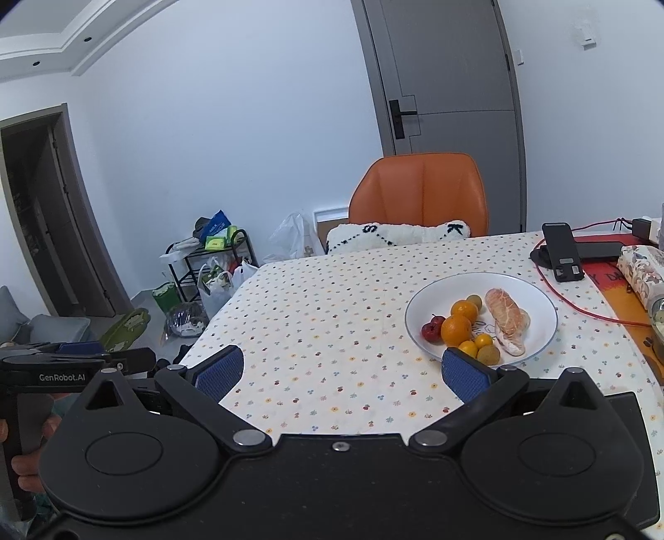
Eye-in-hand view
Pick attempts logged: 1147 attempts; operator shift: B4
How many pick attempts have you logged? I have logged 1147 pick attempts.
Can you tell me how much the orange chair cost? I can't tell the chair's price from what I see.
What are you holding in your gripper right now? My gripper is open and isn't holding anything.
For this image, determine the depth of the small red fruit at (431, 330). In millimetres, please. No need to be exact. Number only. 383
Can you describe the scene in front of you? I see a room with white walls, a closed grey door and a table covered by a white cloth with a small scattered print. On the table are a white plate of fruit, a dark handheld device and a red cable, and an orange chair stands behind it. Further back on the left there is a small black rack with bags around it, near an open doorway.
